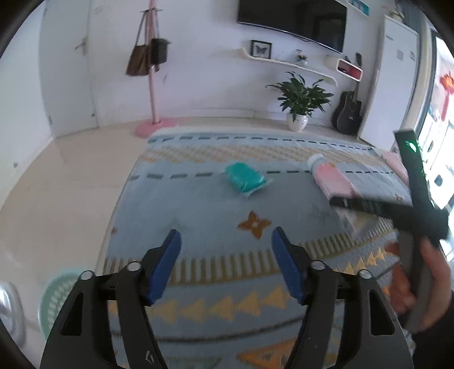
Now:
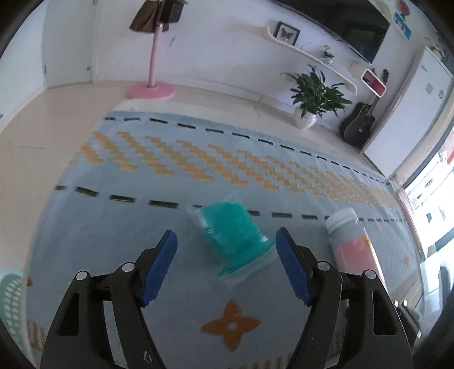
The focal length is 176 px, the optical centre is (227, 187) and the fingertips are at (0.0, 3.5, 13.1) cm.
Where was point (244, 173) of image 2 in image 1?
[246, 155]
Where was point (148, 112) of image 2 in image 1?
[177, 134]
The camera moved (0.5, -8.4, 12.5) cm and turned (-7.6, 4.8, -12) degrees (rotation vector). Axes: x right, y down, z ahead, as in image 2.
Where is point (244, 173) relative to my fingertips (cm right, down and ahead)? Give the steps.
In image 1: (246, 155)
Lens distortion: small
Corrected for the turn = (246, 155) rotated by (7.6, -4.8, 12) degrees = (241, 134)
Disparity in y = 134 − 173 = -39 px
Pixels from centre = 134 − 187 = -53 px
Depth = (focal length × move down − pixels from centre × move ahead) ÷ disparity = (176 × (-8.4) − (-53) × 12.5) ÷ (-39) = (-1478.4 − (-662.5)) ÷ (-39) = -815.9 ÷ (-39) = 20.9 cm
Right of the camera = (x − centre x) × depth ÷ focal length = (244 − 227) × 20.9 ÷ 176 = 2.0 cm
Down from the camera = (y − centre y) × depth ÷ focal length = (173 − 187) × 20.9 ÷ 176 = -1.7 cm
Offset = (right, down, depth) − fingertips = (2.0, -1.7, 20.9) − (0.0, 3.5, 13.1) = (2.0, -5.2, 7.8) cm
Between the fingers? no
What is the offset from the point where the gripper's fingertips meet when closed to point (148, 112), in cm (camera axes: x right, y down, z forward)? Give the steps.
In image 1: (177, 134)
Lens distortion: too large to triangulate
Estimated depth ≈ 22.9 cm
Right of the camera ≈ -11.9 cm
Down from the camera ≈ -11.2 cm
Offset = (right, down, depth) − fingertips = (-11.9, -11.2, 22.9) − (0.0, 3.5, 13.1) = (-11.9, -14.7, 9.8) cm
Between the fingers? no
